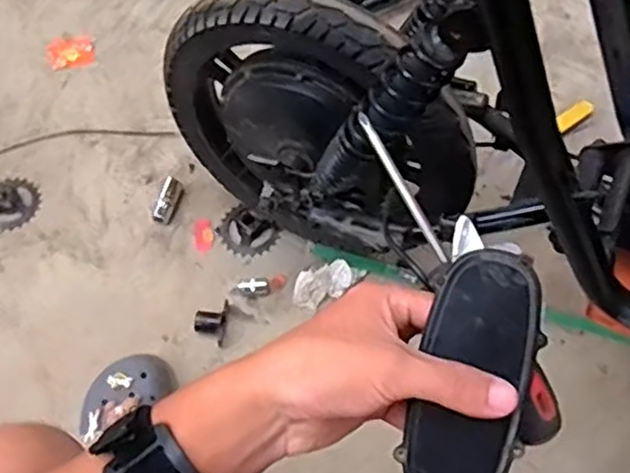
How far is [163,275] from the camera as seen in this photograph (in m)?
0.95

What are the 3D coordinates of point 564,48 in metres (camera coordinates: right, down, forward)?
(0.434, -0.325, 1.179)

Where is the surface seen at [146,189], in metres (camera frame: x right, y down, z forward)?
(-0.250, -0.070, 1.016)

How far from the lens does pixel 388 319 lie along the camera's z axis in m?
0.35

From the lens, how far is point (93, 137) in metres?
1.06

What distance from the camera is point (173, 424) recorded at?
1.071 feet

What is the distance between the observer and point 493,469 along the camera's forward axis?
1.084ft

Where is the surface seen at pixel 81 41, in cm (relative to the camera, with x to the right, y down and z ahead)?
(-39.4, -32.8, 114.6)

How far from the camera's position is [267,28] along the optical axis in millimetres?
663

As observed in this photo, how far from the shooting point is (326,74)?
705mm

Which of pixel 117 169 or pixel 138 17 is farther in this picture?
pixel 138 17

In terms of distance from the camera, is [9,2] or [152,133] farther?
[9,2]

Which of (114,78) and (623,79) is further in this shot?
(114,78)

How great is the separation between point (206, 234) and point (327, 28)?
1.373 ft

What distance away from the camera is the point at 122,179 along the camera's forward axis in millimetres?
1020

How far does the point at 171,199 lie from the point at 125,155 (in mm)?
117

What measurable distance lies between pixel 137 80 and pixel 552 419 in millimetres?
911

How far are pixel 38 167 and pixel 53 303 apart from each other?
22.9 centimetres

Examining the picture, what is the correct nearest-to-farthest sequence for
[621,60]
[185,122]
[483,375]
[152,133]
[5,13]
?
[483,375], [621,60], [185,122], [152,133], [5,13]

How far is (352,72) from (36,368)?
571 mm

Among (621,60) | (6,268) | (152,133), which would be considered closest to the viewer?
(621,60)

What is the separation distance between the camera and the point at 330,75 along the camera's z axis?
0.70m

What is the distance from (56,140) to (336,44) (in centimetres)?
58.7
